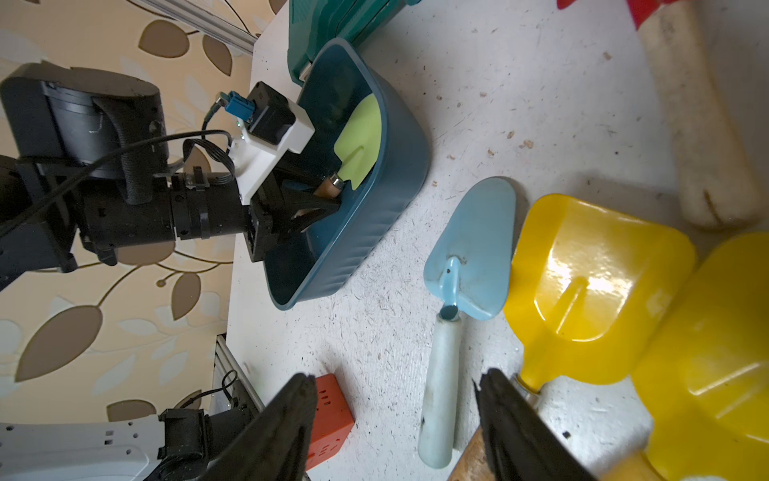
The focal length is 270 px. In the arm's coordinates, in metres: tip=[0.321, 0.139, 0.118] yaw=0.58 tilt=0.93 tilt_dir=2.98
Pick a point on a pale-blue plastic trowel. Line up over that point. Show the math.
Pale-blue plastic trowel: at (471, 256)
Where the gripper would land: (514, 335)
Offset right in the image ≈ -0.016 m
Offset up in the image ≈ 0.046 m
Image right, in the arm's axes = (cos(yaw), sin(yaw)) = (cos(0.58), sin(0.58)) = (0.836, 0.548)
Image up, in the arm's axes = (-sin(yaw), cos(yaw)) = (-0.548, 0.836)
Move = offset right * image right + offset up * image up = -0.016 * (0.836, 0.548) + 0.046 * (-0.548, 0.836) = (-0.039, 0.030) m
Goal = tip + move = (0.321, 0.139) + (-0.039, 0.030) = (0.282, 0.169) m
Length of the move = sqrt((-0.039)^2 + 0.030^2) = 0.049 m
Lined up before the move (within 0.02 m)? 0.049 >= 0.02, so no
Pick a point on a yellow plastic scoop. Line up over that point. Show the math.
Yellow plastic scoop: at (602, 266)
Where the gripper would land: (514, 335)
Offset right in the image ≈ 0.050 m
Offset up in the image ≈ 0.040 m
Image right, in the arm's axes = (cos(yaw), sin(yaw)) = (cos(0.58), sin(0.58)) = (0.836, 0.548)
Image up, in the arm's axes = (-sin(yaw), cos(yaw)) = (-0.548, 0.836)
Move = offset right * image right + offset up * image up = 0.050 * (0.836, 0.548) + 0.040 * (-0.548, 0.836) = (0.020, 0.061) m
Goal = tip + move = (0.321, 0.139) + (0.020, 0.061) = (0.341, 0.200) m
Length of the move = sqrt(0.020^2 + 0.061^2) = 0.064 m
Lined up before the move (within 0.02 m)? 0.064 >= 0.02, so no
